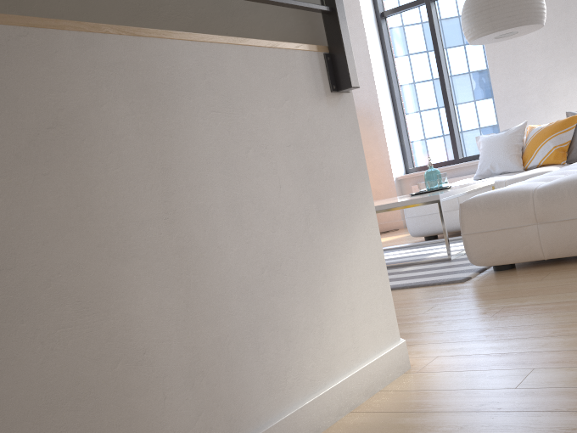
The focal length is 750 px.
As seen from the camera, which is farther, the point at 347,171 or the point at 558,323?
the point at 558,323

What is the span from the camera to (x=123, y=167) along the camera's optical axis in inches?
61.3

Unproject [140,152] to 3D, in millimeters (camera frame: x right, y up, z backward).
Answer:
(-314, 135, -1604)

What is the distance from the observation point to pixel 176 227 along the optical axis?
1656 millimetres

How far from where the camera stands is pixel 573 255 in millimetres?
3813

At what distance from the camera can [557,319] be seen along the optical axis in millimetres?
2704

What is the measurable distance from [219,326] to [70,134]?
0.55m

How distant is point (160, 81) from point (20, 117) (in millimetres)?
396

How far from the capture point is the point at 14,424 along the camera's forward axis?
1257 mm

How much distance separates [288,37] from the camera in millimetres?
2383

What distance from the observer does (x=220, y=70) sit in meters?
1.87

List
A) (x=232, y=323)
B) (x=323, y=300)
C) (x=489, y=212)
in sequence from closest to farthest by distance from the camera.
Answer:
(x=232, y=323), (x=323, y=300), (x=489, y=212)

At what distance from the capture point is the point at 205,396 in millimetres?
1649

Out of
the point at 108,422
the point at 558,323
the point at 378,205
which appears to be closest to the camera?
the point at 108,422

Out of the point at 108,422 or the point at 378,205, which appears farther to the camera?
the point at 378,205

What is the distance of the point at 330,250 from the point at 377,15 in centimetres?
720

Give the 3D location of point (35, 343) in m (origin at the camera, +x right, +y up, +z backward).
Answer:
(-0.45, -0.22, -1.32)

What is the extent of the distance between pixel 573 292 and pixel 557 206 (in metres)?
0.78

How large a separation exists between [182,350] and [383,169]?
7283 mm

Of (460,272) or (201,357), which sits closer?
(201,357)

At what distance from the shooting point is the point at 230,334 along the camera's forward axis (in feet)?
5.74

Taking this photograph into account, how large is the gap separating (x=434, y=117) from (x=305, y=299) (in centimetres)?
710

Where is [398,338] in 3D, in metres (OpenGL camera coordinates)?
(0.36, -0.40, -2.43)
